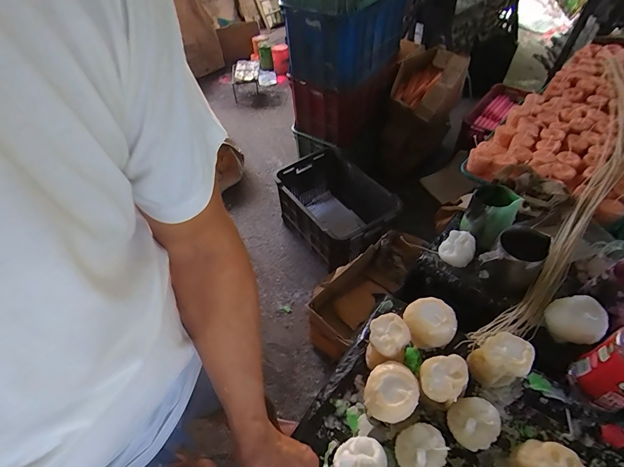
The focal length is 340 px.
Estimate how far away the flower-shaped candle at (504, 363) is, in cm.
54.7
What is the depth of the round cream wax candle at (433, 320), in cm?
59.3
